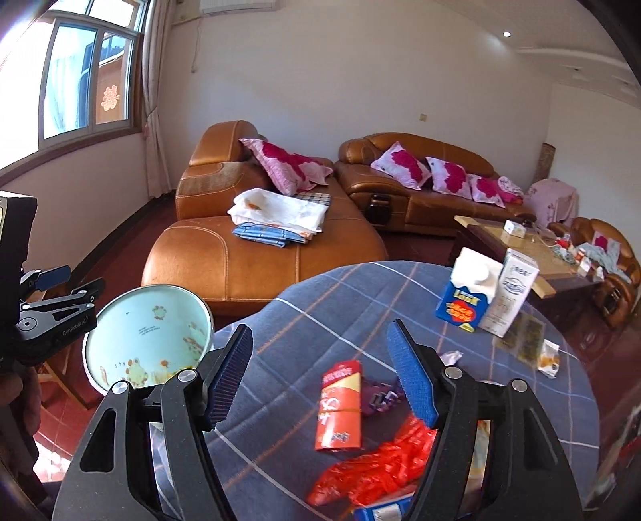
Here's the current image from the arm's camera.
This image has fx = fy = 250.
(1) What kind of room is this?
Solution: It is a living room.
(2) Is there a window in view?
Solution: Yes, there is a window on the left.
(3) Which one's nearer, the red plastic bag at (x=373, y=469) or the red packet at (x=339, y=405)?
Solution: The red plastic bag
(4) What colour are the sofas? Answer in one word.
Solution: Brown
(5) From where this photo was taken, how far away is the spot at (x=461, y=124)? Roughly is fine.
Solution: 2306 mm
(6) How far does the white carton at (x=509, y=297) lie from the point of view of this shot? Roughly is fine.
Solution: 278 mm
